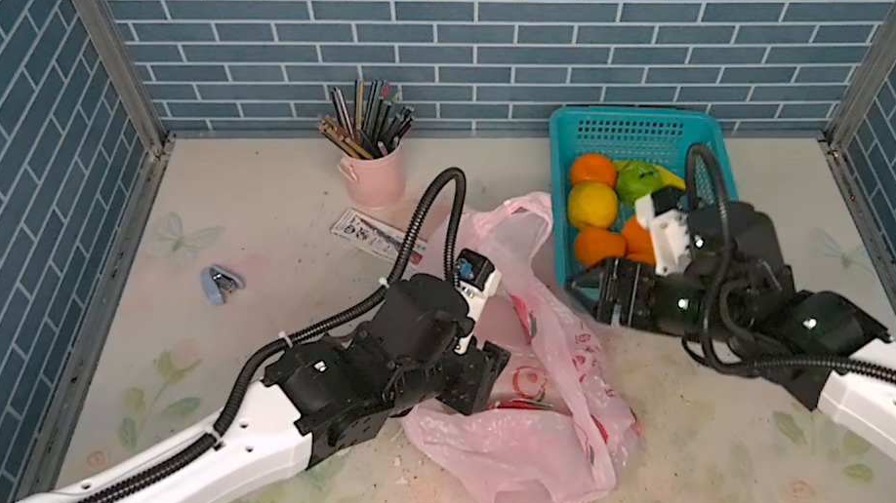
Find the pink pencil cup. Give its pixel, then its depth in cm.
(364, 177), 106.4 cm
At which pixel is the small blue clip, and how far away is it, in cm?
(218, 283), 101.8 cm
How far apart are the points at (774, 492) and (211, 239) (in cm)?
86.5
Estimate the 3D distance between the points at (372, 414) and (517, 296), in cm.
35.2
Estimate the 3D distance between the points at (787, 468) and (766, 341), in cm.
42.6
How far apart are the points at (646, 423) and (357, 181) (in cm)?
52.5
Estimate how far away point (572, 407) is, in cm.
81.5
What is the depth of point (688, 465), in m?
0.881
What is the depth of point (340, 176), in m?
1.087
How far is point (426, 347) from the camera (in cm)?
58.6
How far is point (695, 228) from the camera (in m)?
0.591
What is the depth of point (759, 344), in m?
0.568
